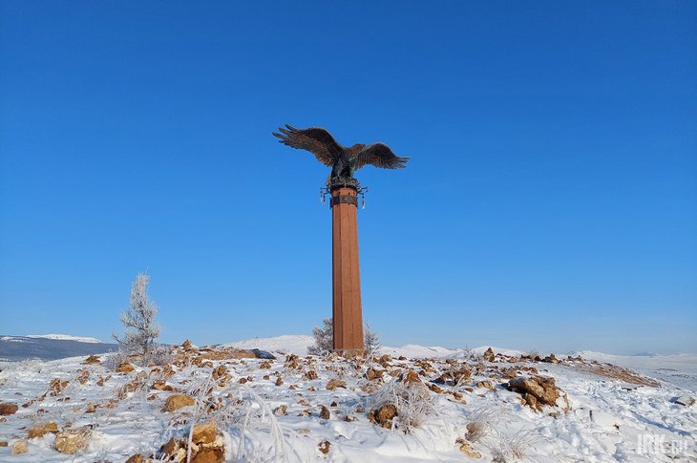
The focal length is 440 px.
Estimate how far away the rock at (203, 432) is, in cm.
319.5
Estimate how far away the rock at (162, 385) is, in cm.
579.7
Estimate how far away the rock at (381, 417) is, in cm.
418.8
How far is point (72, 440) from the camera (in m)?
3.27
